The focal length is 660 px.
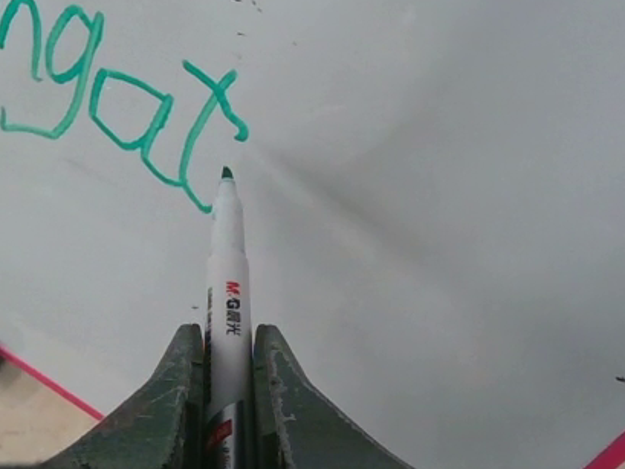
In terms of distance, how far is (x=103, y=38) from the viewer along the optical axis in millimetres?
203

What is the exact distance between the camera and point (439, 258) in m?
0.196

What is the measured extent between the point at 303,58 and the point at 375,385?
0.115m

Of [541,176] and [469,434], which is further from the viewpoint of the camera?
[469,434]

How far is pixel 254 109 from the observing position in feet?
0.639

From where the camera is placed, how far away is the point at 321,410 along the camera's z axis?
0.093 meters

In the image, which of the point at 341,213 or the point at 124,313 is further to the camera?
the point at 124,313

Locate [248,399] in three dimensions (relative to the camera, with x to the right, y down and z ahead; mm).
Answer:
(-10, 26, 103)

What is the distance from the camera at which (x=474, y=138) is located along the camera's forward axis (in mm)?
174

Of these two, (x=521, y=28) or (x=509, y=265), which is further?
(x=509, y=265)

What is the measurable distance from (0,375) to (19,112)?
0.625 ft

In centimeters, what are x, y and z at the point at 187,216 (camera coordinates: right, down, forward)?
(-4.4, -0.6, 22.8)

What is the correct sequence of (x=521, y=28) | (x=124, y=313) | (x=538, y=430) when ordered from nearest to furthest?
(x=521, y=28) < (x=538, y=430) < (x=124, y=313)

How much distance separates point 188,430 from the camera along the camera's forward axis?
87 millimetres

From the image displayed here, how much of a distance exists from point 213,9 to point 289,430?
135 millimetres

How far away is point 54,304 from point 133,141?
0.110 meters

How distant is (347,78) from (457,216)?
48mm

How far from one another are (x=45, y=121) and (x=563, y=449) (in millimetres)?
206

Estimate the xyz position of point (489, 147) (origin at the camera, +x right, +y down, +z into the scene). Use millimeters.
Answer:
(45, -22, 173)

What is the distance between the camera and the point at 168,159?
21.8 cm

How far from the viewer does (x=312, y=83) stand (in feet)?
0.602

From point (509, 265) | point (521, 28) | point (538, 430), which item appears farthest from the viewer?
point (538, 430)

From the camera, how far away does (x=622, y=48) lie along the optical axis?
15.0 centimetres
